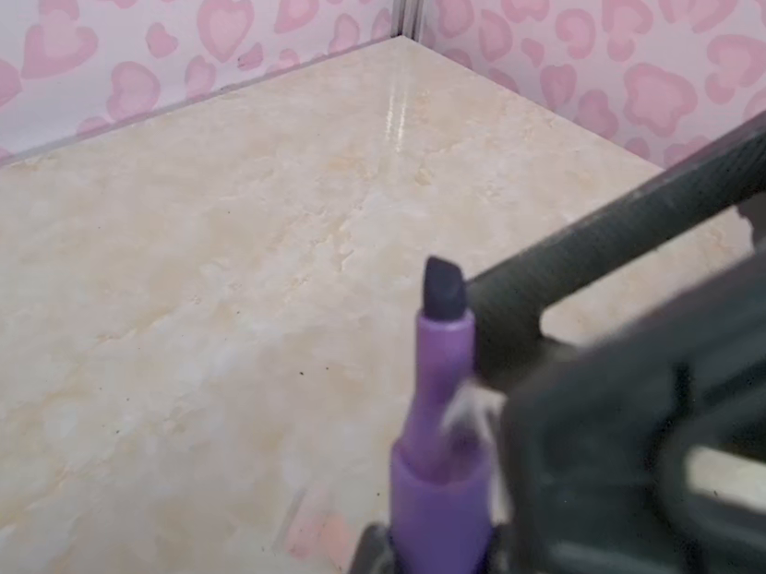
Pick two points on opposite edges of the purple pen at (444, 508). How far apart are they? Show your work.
Actual size ~ 1.3 cm
Edge pixels: (390, 509), (489, 508)
Size in the image = sqrt((489 - 390)**2 + (509 - 508)**2) = 99 px
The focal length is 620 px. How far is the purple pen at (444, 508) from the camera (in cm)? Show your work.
Distance = focal length * actual size / size in the image = 620 * 1.3 / 99 = 8.1 cm
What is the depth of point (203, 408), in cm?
38.9
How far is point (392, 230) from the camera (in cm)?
55.1
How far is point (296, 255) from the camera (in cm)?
50.7
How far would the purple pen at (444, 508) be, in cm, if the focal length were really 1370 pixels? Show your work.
Distance = focal length * actual size / size in the image = 1370 * 1.3 / 99 = 18.0 cm
